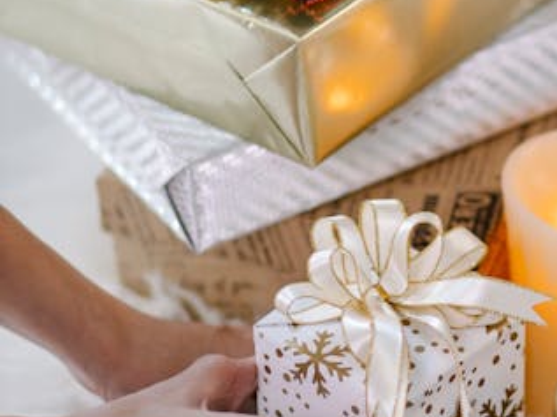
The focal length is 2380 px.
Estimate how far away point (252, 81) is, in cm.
120.5
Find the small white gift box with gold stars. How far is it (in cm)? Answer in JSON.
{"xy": [406, 379], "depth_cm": 106.5}
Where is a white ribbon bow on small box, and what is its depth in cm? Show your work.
Location: (397, 294)
Opposite edges: (285, 287), (542, 322)
Size in pixels = sqrt((542 - 285)^2 + (322 - 287)^2) = 259 px
Real size ≈ 11.9 cm
Distance = focal length * real size / size in pixels = 2380 * 11.9 / 259 = 109.4 cm
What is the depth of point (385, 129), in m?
1.27
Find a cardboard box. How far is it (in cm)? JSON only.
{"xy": [289, 238], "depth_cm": 128.4}
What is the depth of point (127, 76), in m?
1.29
